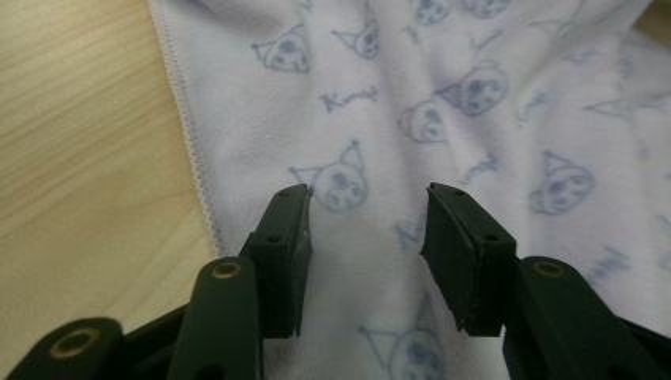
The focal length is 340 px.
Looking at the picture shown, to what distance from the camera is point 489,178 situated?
0.124m

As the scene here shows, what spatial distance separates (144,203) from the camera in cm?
11.1

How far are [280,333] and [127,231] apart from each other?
0.207 ft

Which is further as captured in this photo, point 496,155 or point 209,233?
point 496,155

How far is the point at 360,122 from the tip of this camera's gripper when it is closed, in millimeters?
31

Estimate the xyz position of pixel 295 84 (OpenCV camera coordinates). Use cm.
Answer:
(-1.4, -3.6, 11.9)

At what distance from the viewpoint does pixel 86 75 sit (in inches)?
5.01

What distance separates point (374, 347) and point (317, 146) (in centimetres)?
6.1

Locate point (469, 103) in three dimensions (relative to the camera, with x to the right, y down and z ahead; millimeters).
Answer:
(56, -36, 143)

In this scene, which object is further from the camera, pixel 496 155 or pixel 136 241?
pixel 496 155

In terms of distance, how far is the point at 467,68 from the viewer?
0.489 feet

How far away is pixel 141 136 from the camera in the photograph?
0.121m

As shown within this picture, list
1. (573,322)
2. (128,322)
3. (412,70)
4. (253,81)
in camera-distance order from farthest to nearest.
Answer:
1. (412,70)
2. (253,81)
3. (128,322)
4. (573,322)

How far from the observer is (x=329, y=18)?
0.485ft

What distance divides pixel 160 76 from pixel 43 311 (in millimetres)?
88

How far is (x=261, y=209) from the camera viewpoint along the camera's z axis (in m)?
0.096

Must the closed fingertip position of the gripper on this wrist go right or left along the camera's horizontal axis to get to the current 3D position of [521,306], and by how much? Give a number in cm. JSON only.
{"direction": "right", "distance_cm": 2.5}

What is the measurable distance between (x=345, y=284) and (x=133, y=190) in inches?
2.98

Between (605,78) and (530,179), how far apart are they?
80 millimetres

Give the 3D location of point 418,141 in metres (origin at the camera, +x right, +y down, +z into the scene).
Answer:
(0.029, -0.017, 0.119)

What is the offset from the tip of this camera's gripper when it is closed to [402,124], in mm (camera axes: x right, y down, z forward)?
(14, -31, 9)

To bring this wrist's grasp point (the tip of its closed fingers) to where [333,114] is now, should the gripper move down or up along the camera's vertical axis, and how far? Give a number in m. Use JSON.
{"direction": "up", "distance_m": 0.033}

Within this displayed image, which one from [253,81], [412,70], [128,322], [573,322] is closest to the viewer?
[573,322]

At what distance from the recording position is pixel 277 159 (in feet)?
0.340

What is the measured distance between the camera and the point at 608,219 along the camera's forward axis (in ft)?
0.409

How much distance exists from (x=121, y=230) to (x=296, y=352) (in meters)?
0.066
